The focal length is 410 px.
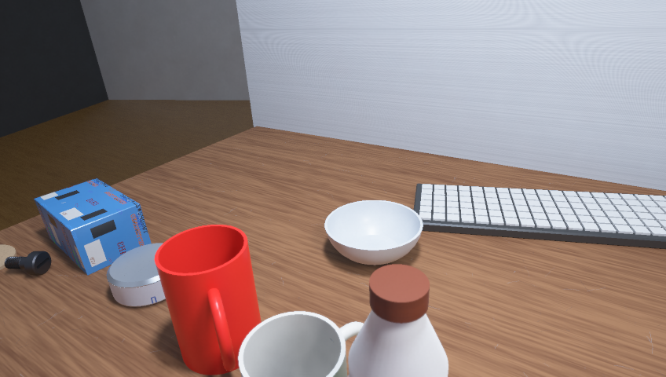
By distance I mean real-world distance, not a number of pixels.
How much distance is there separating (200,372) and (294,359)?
108 millimetres

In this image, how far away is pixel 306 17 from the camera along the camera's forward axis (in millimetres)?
872

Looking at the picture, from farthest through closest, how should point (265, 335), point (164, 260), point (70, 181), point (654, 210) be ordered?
point (70, 181) → point (654, 210) → point (164, 260) → point (265, 335)

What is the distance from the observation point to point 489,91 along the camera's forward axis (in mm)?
730

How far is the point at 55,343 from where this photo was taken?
1.382 feet

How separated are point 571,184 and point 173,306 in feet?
2.07

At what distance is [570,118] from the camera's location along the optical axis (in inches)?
26.68

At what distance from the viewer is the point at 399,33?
777 mm

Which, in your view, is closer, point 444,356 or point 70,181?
point 444,356

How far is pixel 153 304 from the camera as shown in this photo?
465mm

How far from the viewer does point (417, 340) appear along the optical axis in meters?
0.21

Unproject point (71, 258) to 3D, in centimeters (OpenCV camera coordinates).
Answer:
(-35.3, 9.5, 55.8)

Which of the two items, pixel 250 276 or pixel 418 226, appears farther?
pixel 418 226

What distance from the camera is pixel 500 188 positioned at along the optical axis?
644 mm

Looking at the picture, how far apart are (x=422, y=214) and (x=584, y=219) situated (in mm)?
211

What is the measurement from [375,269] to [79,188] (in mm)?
444

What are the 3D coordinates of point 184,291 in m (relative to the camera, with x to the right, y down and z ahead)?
(-0.120, 0.084, 0.335)

